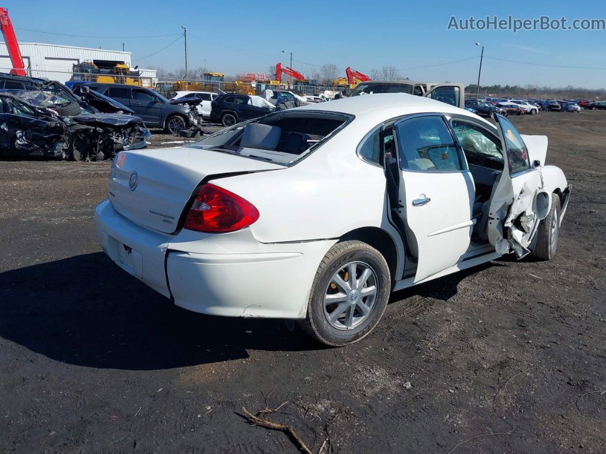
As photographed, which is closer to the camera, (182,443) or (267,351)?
(182,443)

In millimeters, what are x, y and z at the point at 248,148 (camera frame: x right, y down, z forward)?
(-430, -624, 4086)

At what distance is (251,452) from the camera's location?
2.58m

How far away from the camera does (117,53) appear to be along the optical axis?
76.9 m

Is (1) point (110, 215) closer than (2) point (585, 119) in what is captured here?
Yes

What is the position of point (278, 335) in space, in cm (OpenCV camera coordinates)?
(-18, 80, 378)

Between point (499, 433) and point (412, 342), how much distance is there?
1050 mm

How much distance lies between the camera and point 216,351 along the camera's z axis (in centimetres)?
351

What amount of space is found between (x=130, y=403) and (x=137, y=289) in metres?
1.64

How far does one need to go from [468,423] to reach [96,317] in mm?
2724

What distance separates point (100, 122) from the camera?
11.5m

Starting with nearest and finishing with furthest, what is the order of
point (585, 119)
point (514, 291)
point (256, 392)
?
point (256, 392) < point (514, 291) < point (585, 119)

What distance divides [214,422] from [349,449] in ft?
2.42

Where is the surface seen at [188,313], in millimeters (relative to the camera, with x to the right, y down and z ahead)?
(-900, 681, 4058)

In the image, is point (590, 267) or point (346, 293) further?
point (590, 267)

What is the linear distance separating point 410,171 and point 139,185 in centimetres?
192

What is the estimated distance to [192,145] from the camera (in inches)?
175

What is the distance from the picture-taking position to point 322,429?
2758 mm

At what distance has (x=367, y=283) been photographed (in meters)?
3.63

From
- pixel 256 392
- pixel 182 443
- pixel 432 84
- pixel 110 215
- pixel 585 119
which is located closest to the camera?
pixel 182 443

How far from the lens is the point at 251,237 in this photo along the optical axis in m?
2.98

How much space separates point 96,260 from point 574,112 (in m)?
69.0

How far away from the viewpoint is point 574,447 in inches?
105
